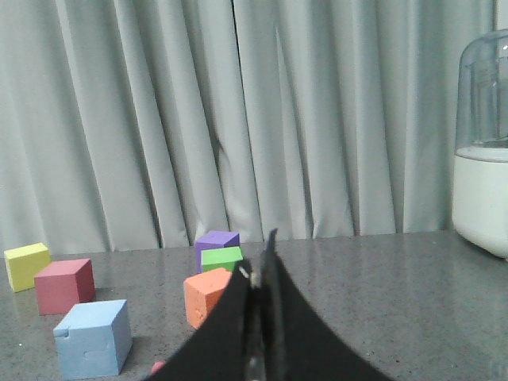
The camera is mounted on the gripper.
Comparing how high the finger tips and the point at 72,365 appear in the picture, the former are higher.
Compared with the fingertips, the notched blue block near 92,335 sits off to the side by 6.9 inches left.
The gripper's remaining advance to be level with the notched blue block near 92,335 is 9.4 inches.
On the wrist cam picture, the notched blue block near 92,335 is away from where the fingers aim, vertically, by 9.1 inches down.
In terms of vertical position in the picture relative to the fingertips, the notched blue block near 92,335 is further down.
